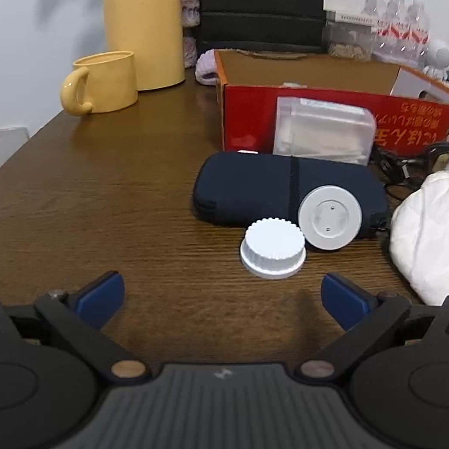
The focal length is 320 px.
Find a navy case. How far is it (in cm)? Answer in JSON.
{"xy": [258, 190], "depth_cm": 21.4}
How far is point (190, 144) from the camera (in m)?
0.334
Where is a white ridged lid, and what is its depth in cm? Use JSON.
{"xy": [272, 247], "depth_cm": 18.3}
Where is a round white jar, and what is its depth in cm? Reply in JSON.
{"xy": [329, 217], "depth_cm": 19.0}
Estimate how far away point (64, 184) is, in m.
0.272
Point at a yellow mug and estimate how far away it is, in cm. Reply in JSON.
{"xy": [105, 87], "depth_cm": 40.5}
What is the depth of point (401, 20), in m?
0.615
